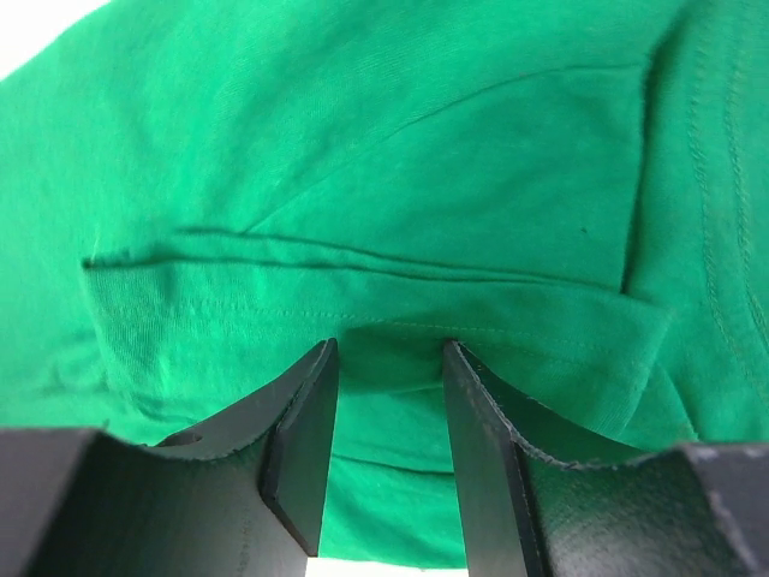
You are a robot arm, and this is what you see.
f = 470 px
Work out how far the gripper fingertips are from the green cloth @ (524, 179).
About 2.6 inches.
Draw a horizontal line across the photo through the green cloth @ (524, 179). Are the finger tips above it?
No.
